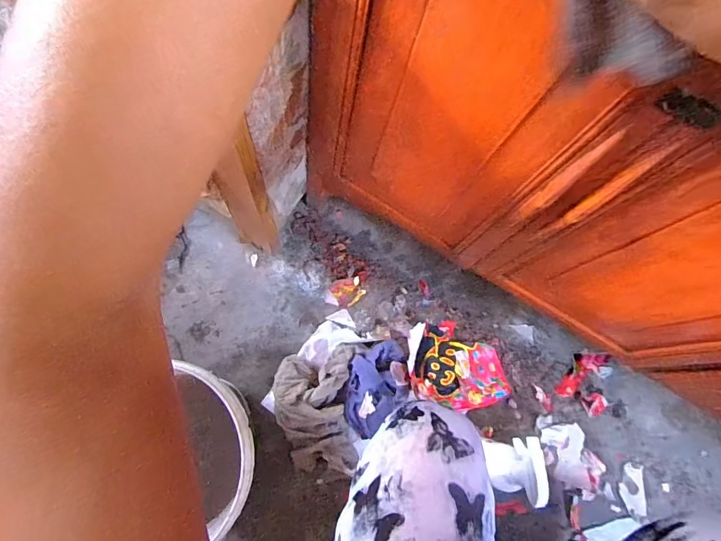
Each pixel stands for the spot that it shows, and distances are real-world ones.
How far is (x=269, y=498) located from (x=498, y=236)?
0.59 metres

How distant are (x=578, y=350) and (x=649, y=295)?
14.53 inches

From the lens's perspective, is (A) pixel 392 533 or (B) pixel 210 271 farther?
(B) pixel 210 271

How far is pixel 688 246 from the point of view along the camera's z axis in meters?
0.44

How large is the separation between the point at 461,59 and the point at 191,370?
1.589 ft

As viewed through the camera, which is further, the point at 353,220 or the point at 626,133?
the point at 353,220

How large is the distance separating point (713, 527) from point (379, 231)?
0.65 metres

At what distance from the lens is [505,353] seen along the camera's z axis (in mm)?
857

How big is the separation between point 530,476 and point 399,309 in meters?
0.36

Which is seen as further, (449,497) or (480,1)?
(449,497)

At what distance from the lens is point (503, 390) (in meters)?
0.83

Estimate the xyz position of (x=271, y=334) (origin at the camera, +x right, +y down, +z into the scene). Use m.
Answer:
(-0.177, 0.126, 0.809)

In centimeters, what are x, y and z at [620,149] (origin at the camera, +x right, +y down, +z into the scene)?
(21.1, -9.9, 37.2)

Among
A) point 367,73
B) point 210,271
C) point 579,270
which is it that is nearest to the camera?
point 367,73

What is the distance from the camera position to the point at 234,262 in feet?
2.73

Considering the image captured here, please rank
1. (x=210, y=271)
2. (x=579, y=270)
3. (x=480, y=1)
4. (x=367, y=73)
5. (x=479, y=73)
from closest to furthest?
(x=480, y=1) < (x=479, y=73) < (x=367, y=73) < (x=579, y=270) < (x=210, y=271)

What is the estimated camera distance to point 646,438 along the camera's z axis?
0.85 m

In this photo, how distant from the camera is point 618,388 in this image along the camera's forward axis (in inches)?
33.76

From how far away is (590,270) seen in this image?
55.0 centimetres

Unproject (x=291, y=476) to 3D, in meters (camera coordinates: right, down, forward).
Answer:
(-0.126, 0.369, 0.748)

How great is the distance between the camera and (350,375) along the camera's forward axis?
0.76 meters

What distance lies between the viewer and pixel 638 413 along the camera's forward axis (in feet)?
2.80

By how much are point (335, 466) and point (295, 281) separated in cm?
35.4
